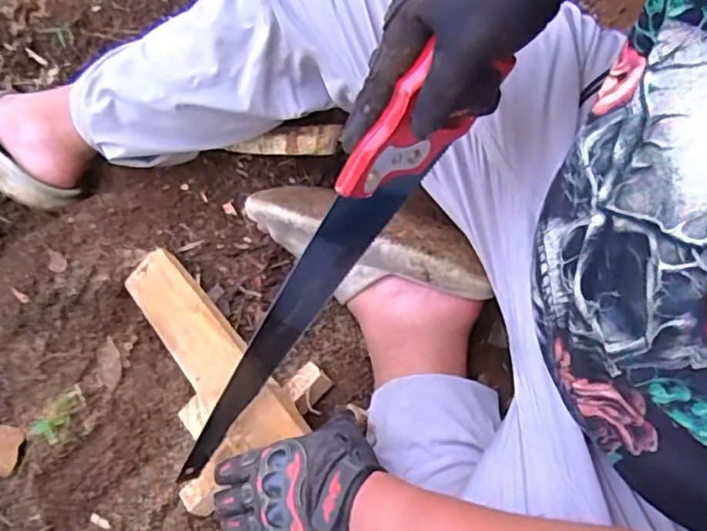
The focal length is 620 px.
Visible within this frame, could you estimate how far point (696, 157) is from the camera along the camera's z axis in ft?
0.95

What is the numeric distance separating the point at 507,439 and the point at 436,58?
1.029ft

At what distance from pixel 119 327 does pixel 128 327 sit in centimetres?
1.1

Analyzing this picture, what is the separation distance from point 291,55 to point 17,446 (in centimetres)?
53.3

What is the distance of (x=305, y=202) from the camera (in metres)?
0.65

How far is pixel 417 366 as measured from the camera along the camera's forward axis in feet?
2.03

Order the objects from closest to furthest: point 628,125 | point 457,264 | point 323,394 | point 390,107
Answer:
point 628,125 < point 390,107 < point 457,264 < point 323,394

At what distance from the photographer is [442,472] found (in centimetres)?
54.9

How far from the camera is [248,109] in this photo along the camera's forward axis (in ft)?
2.16

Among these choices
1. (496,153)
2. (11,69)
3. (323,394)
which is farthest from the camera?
(11,69)

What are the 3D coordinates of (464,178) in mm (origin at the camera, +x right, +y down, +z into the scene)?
(100, -78, 552)

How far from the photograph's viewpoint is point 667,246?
0.30 meters

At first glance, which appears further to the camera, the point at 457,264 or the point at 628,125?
the point at 457,264

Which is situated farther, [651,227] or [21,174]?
[21,174]

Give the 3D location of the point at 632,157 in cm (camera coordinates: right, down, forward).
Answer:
(14.5, -5.6, 31.8)

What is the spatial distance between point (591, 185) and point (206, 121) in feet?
1.46

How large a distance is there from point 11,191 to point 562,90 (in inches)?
25.36

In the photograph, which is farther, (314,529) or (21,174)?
(21,174)

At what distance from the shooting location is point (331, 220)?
0.48 m

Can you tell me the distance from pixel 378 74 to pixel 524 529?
312 millimetres

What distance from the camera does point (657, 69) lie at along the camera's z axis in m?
0.30

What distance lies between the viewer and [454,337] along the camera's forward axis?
24.21 inches

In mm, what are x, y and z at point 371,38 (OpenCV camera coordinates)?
(16, -209, 568)
